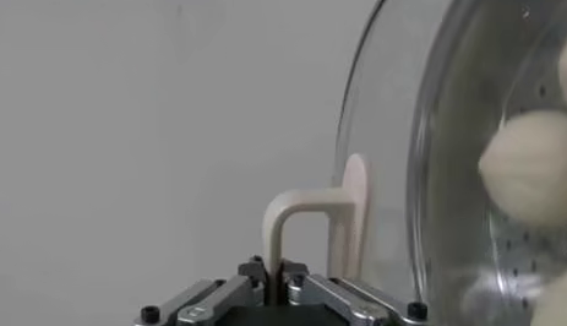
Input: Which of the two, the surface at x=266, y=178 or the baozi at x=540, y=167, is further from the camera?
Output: the surface at x=266, y=178
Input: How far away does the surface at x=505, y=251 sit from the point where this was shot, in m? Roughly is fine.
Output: 0.34 meters
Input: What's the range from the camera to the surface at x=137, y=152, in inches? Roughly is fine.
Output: 20 inches
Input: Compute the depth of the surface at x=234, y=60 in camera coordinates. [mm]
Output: 489 millimeters
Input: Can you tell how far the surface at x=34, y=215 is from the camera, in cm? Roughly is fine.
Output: 52 centimeters
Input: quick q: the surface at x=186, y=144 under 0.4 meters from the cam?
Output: no
